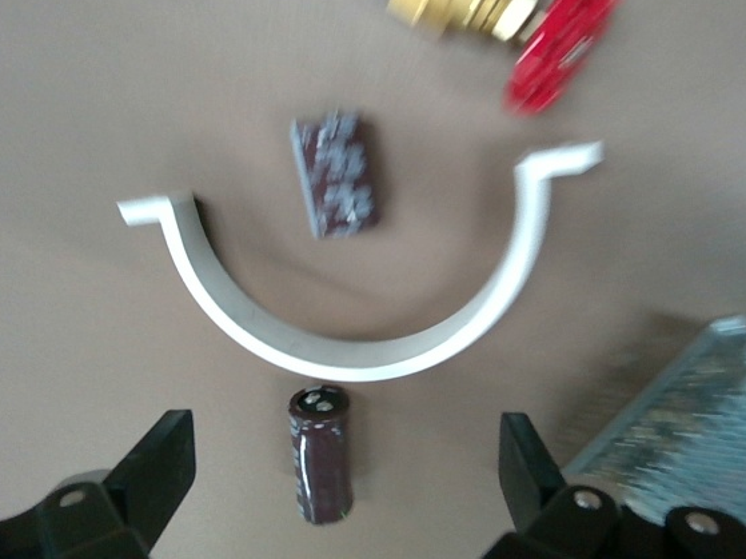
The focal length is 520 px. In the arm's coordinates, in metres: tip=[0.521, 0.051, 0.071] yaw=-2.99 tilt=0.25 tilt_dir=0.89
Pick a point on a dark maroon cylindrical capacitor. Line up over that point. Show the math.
Dark maroon cylindrical capacitor: at (319, 452)
Spot straight below the gripper: (390, 330)
Offset right in the picture ≈ -0.032 m
Offset up in the picture ≈ -0.055 m
Picture right, in the arm's axes = (cos(yaw), sin(yaw)) = (cos(-2.99), sin(-2.99)) = (-0.989, -0.151)
Picture up, in the arm's axes = (-sin(yaw), cos(yaw)) = (0.151, -0.989)
Move = offset right × picture right + offset up × picture up = -0.032 × (-0.989, -0.151) + (-0.055) × (0.151, -0.989) = (0.023, 0.059) m
New position = tip + move = (0.521, 0.051) + (0.023, 0.059) = (0.544, 0.110) m
Distance to move = √(0.023² + 0.059²) = 0.063 m
Already lined up (within 0.02 m)? 0.063 ≥ 0.02, so no
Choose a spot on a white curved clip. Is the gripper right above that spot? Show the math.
White curved clip: at (348, 360)
Spot straight below the gripper: (390, 330)
Offset right in the picture ≈ -0.016 m
Offset up in the picture ≈ -0.009 m
Picture right, in the arm's axes = (cos(yaw), sin(yaw)) = (cos(-2.99), sin(-2.99)) = (-0.989, -0.151)
Picture up, in the arm's axes = (-sin(yaw), cos(yaw)) = (0.151, -0.989)
Move = offset right × picture right + offset up × picture up = -0.016 × (-0.989, -0.151) + (-0.009) × (0.151, -0.989) = (0.014, 0.011) m
New position = tip + move = (0.521, 0.051) + (0.014, 0.011) = (0.535, 0.062) m
Distance to move = √(0.014² + 0.011²) = 0.018 m
Lined up (within 0.02 m)? 0.018 < 0.02, so yes
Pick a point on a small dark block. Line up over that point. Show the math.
Small dark block: at (336, 172)
Spot straight below the gripper: (390, 330)
Offset right in the picture ≈ -0.015 m
Offset up in the picture ≈ 0.078 m
Picture right, in the arm's axes = (cos(yaw), sin(yaw)) = (cos(-2.99), sin(-2.99)) = (-0.989, -0.151)
Picture up, in the arm's axes = (-sin(yaw), cos(yaw)) = (0.151, -0.989)
Move = offset right × picture right + offset up × picture up = -0.015 × (-0.989, -0.151) + 0.078 × (0.151, -0.989) = (0.027, -0.075) m
New position = tip + move = (0.521, 0.051) + (0.027, -0.075) = (0.548, -0.024) m
Distance to move = √(0.027² + (-0.075)²) = 0.080 m
Already lined up (within 0.02 m)? 0.080 ≥ 0.02, so no
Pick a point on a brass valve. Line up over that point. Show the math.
Brass valve: at (510, 4)
Spot straight below the gripper: (390, 330)
Offset right in the picture ≈ 0.049 m
Offset up in the picture ≈ 0.135 m
Picture right, in the arm's axes = (cos(yaw), sin(yaw)) = (cos(-2.99), sin(-2.99)) = (-0.989, -0.151)
Picture up, in the arm's axes = (-sin(yaw), cos(yaw)) = (0.151, -0.989)
Move = offset right × picture right + offset up × picture up = 0.049 × (-0.989, -0.151) + 0.135 × (0.151, -0.989) = (-0.028, -0.141) m
New position = tip + move = (0.521, 0.051) + (-0.028, -0.141) = (0.493, -0.090) m
Distance to move = √((-0.028)² + (-0.141)²) = 0.144 m
Already lined up (within 0.02 m)? 0.144 ≥ 0.02, so no
